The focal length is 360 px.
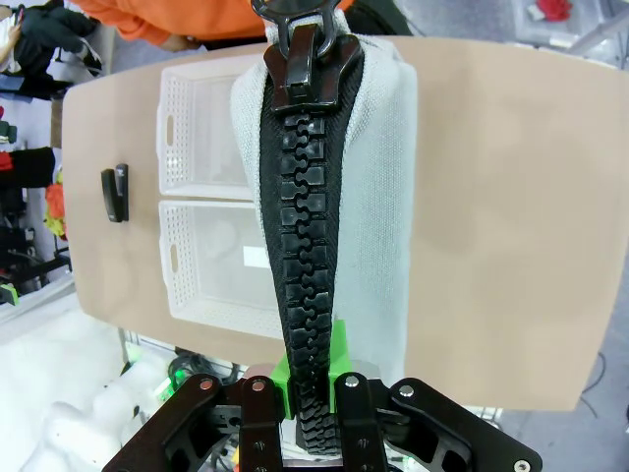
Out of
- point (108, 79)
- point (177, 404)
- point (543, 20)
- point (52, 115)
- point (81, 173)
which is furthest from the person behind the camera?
point (52, 115)

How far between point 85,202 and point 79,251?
0.458 feet

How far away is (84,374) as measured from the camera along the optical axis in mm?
1686

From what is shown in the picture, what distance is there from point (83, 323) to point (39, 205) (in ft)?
3.943

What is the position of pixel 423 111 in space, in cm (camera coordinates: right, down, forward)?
(15.4, -18.6, 47.5)

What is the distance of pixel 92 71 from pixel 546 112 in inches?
85.06

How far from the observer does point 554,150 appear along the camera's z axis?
426mm

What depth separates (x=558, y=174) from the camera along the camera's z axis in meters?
0.432

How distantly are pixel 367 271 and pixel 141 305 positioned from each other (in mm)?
724

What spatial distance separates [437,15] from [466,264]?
3.743ft

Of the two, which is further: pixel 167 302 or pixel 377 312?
pixel 167 302

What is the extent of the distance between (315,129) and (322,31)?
36mm

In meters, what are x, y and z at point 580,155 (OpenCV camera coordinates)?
(0.390, -0.125, 0.414)

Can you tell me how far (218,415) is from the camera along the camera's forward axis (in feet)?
0.330

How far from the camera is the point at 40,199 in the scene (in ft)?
7.088

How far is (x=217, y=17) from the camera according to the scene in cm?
46.7

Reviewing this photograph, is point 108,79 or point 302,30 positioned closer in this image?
point 302,30

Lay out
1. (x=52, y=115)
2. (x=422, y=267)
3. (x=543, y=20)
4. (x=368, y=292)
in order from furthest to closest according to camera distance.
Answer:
(x=52, y=115)
(x=543, y=20)
(x=422, y=267)
(x=368, y=292)

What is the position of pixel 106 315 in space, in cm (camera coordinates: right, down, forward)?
(-53.4, 19.0, 78.7)

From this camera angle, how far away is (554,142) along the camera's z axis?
423 millimetres

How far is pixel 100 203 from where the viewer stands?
0.706 metres

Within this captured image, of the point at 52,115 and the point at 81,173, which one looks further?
the point at 52,115

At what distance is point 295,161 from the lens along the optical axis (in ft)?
0.313
